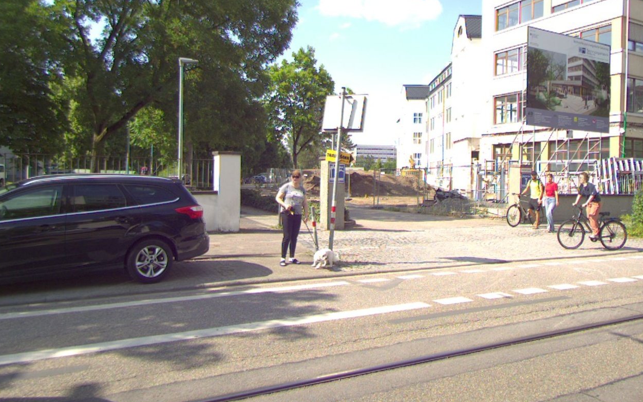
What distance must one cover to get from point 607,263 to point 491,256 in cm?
209

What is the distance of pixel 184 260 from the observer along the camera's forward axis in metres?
8.87

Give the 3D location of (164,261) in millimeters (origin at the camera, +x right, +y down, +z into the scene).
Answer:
(-2297, 853, 7501)

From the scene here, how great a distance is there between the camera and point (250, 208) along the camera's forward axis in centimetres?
1825

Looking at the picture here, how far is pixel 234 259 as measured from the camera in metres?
8.92

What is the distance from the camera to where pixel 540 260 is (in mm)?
9618

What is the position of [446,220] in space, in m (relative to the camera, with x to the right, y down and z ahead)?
(4.08, 0.60, 16.53)

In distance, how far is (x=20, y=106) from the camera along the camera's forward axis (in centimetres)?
1682

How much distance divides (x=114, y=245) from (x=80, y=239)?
1.53 ft

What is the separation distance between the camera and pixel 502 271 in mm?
8297

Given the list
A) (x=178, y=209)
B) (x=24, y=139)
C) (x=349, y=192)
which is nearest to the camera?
(x=178, y=209)

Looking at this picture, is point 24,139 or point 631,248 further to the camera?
point 24,139

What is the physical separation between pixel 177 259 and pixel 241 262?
1.16 m

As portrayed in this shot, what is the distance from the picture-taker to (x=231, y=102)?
1815 cm

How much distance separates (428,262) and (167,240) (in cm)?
469

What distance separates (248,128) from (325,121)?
13.6 metres

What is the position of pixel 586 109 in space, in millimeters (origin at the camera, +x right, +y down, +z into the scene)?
(10646, -3514, 19943)

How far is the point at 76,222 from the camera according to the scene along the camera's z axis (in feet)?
22.6

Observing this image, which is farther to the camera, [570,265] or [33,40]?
[33,40]

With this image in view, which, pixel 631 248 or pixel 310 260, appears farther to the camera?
pixel 631 248

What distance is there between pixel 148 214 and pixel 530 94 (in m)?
15.4

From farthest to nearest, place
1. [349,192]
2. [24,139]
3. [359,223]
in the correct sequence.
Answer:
[349,192], [24,139], [359,223]

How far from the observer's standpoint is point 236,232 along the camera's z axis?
39.5 ft
